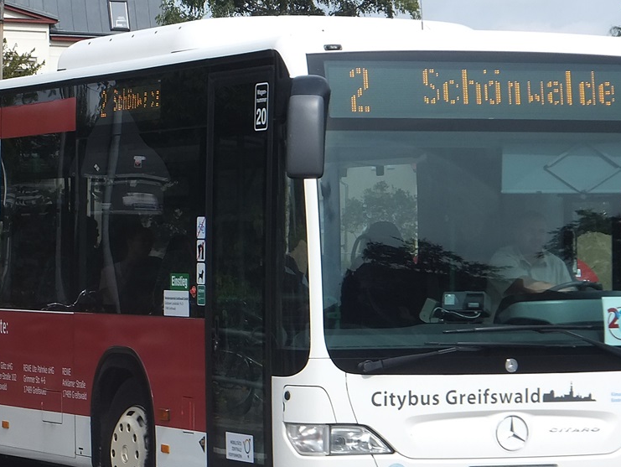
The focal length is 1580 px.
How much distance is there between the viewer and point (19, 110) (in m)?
12.2

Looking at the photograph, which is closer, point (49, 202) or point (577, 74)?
point (577, 74)

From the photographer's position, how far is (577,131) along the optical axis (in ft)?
30.4

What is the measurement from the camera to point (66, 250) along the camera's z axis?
11384mm

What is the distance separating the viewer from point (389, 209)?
8882 mm

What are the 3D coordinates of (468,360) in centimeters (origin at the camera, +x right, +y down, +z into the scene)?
(88, 70, 884)

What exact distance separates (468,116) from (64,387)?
3928 millimetres

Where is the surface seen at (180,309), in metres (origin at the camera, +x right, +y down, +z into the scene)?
(-0.82, 0.48, 9.89)

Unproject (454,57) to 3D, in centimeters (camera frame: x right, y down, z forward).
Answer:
(84, -103, 927)

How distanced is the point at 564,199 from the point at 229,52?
219 centimetres

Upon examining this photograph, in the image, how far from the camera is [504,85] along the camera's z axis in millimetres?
9251

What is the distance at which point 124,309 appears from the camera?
34.7 ft

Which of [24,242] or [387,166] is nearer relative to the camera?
[387,166]

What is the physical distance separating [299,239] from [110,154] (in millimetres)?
2569

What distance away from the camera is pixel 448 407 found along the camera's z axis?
8.82 m

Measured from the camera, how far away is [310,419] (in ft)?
28.3

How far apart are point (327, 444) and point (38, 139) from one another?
4333 mm

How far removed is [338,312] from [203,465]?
150 cm

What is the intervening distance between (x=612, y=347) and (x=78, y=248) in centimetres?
402

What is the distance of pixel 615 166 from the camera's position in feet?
30.5
